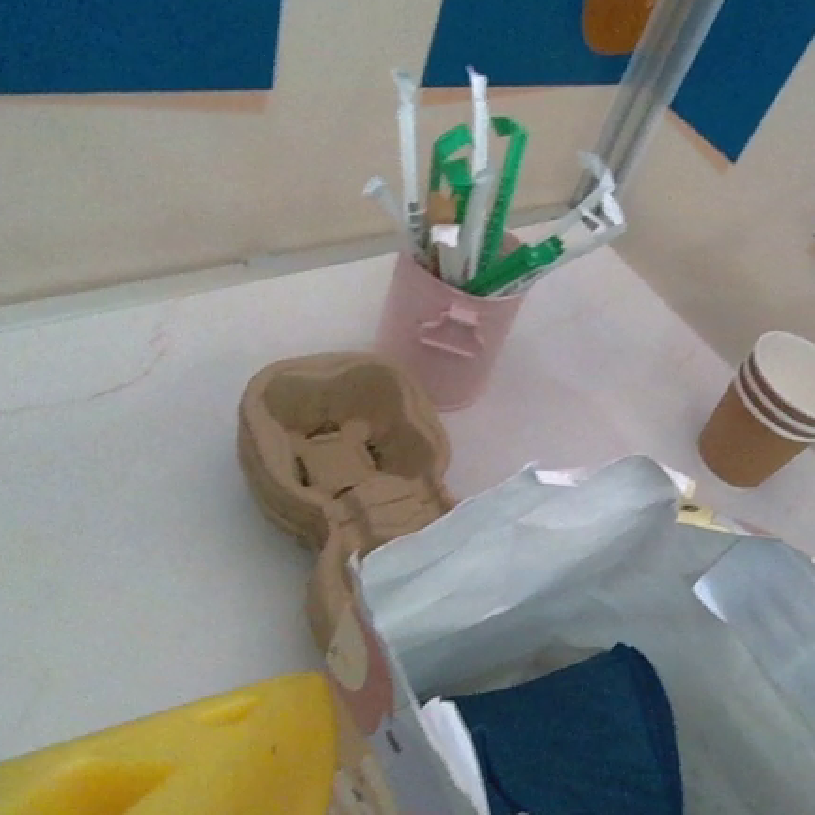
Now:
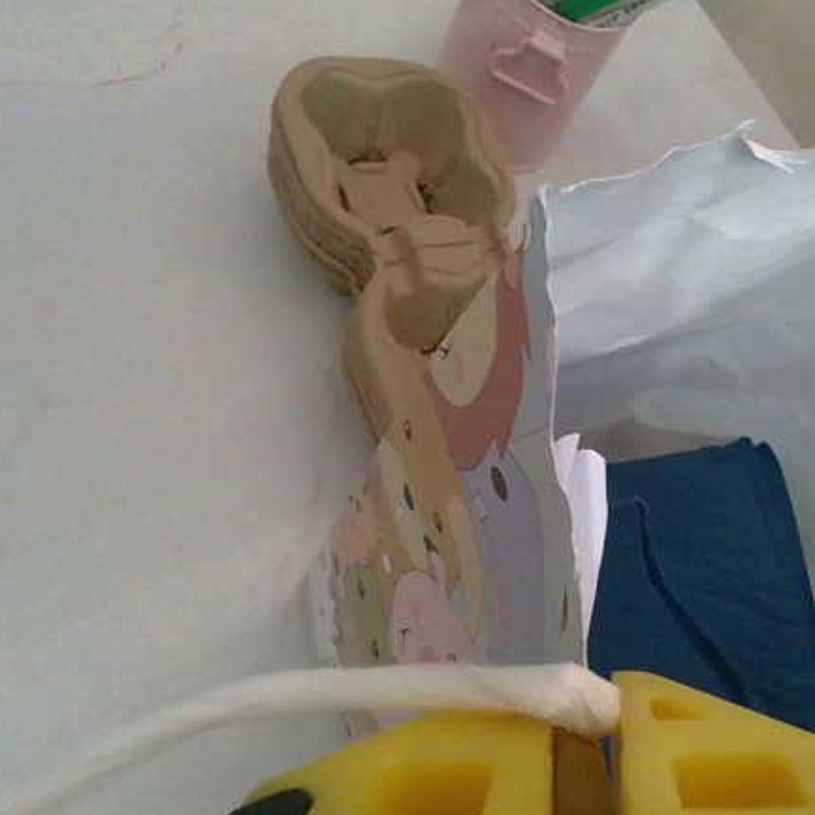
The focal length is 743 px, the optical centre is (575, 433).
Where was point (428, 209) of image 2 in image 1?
[377, 466]
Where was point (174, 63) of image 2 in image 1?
[156, 368]
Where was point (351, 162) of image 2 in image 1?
[308, 436]
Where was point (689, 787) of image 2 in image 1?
on the gripper
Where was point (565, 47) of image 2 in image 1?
[477, 315]
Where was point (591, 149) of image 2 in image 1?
[519, 379]
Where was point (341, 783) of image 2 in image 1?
on the gripper
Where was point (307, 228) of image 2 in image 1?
[272, 502]
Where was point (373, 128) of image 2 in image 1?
[325, 407]
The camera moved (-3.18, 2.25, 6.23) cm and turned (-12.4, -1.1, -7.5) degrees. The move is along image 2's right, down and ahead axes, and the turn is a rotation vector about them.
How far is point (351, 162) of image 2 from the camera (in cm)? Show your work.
Match in image 1: (308, 436)
Lens distortion: small
With the camera's turn undone = (308, 436) rotated by (12.4, 1.1, 7.5) degrees = (329, 239)
Disparity in y = 239 - 162 = 77 px
Pixels from centre = 239 - 433 = -194 px
Depth = (focal length · move down - pixels from centre · move ahead) / disparity = (743 · 2.25 - (-194) · 6.23) / 77 = (1671.75 - (-1208.62)) / 77 = 2880.37 / 77 = 37.4 cm
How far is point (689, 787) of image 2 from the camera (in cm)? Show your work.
Match in image 1: it moves with the camera, so can't triangulate
Estimated depth ≈ 6.9 cm
